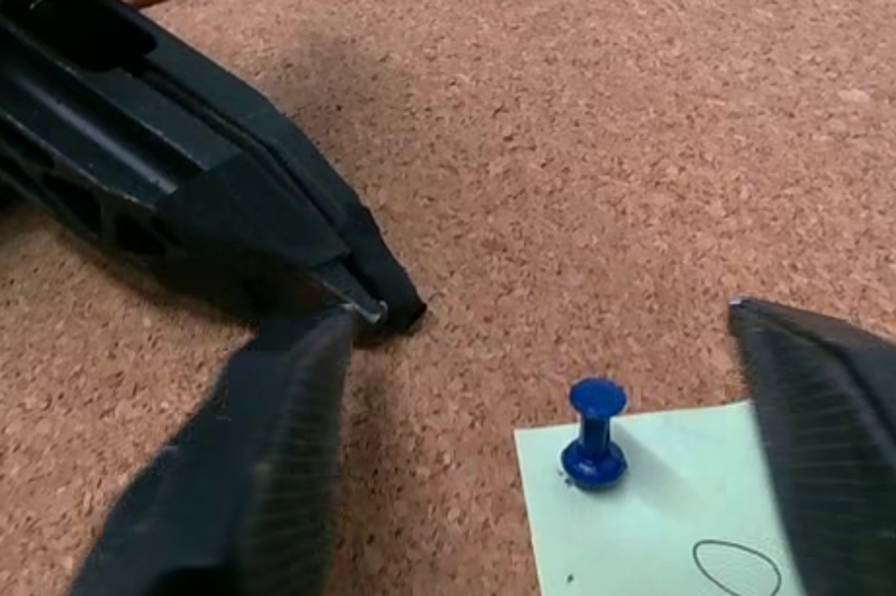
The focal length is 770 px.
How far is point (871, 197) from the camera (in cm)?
13.2
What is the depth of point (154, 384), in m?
0.115
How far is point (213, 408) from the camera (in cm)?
8.2
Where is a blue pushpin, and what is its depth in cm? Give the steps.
Position in the image: (593, 429)
Endpoints: (594, 378), (594, 489)
Apparent size = 489 − 378 = 111 px
Real size ≈ 1.4 cm
Depth = focal length × real size / apparent size = 770 × 1.4 / 111 = 9.7 cm
